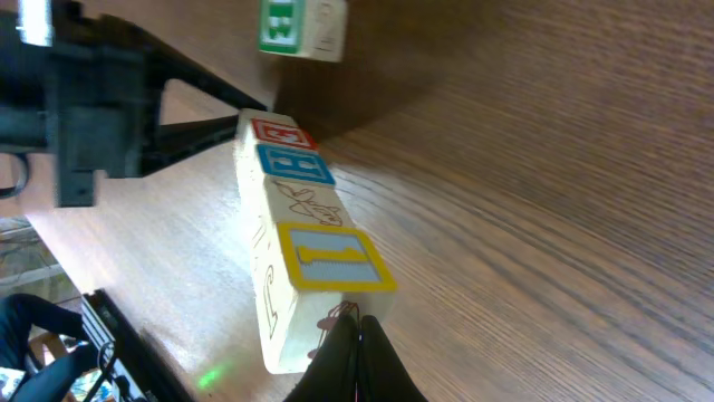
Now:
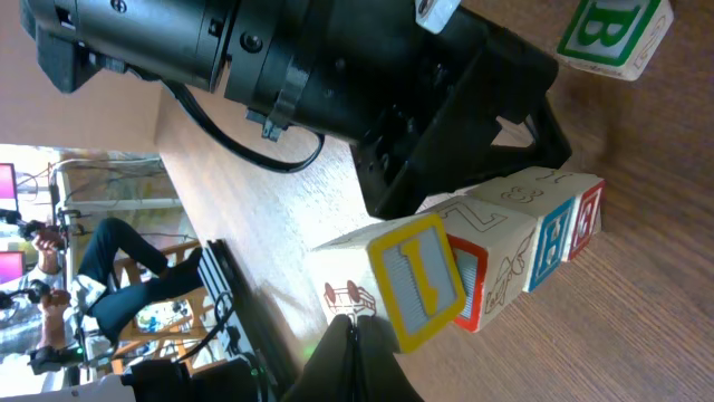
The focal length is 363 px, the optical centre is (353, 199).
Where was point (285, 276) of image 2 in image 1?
[158, 310]
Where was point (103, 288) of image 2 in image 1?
[21, 374]
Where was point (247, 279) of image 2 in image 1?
[131, 324]
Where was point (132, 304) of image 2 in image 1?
[61, 380]
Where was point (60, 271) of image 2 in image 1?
out of view
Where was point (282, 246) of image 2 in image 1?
[148, 280]
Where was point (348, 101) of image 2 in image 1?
out of view
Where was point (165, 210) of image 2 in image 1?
hidden
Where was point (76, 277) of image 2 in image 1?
out of view
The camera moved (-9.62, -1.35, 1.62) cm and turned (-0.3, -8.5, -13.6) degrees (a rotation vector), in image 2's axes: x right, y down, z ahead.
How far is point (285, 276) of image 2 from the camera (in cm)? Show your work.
Match in image 1: (158, 310)
Lens distortion: small
Corrected for the turn = (158, 310) rotated by (0.3, 8.5, 13.6) degrees = (204, 261)
Parallax in x = 204 - 285 = -81 px
Pixels from centre = 204 - 353 = -149 px
Depth = (focal length × move right - pixels from centre × move ahead) / parallax = (363 × (-9.62) - (-149) × 1.62) / (-81) = (-3492.06 - (-241.38)) / (-81) = -3250.68 / (-81) = 40.1 cm
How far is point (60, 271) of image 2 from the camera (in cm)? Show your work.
Match in image 1: out of view, so can't triangulate
Depth ≈ 169.7 cm
